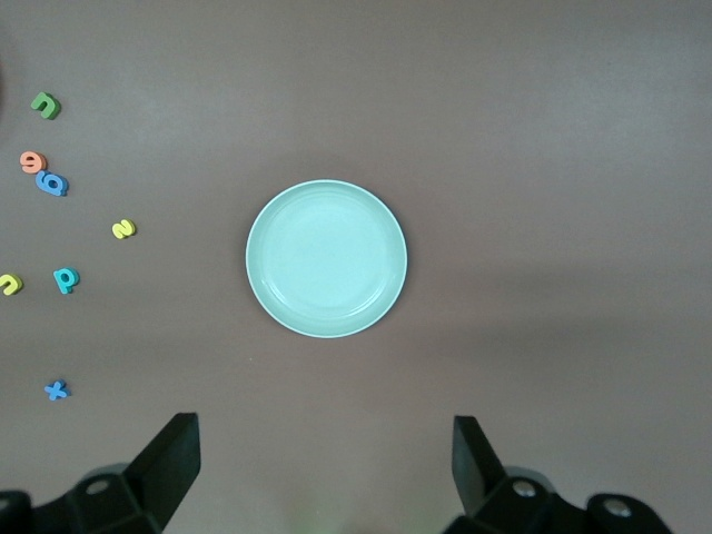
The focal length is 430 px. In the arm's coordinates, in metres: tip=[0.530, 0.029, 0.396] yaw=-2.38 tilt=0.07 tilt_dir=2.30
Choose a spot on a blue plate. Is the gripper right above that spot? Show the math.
Blue plate: at (327, 256)
Going straight down, the gripper lands at: (347, 259)
Offset right in the picture ≈ -0.026 m
Offset up in the picture ≈ 0.004 m
Picture right, in the arm's axes = (cos(yaw), sin(yaw)) = (cos(-2.38), sin(-2.38)) = (-0.724, -0.690)
Picture up, in the arm's axes = (-sin(yaw), cos(yaw)) = (0.690, -0.724)
Move = offset right × picture right + offset up × picture up = -0.026 × (-0.724, -0.690) + 0.004 × (0.690, -0.724) = (0.022, 0.015) m
New position = tip + move = (0.530, 0.029) + (0.022, 0.015) = (0.552, 0.044) m
Length of the move = √(0.022² + 0.015²) = 0.027 m
Lined up (within 0.02 m)? 0.027 ≥ 0.02, so no
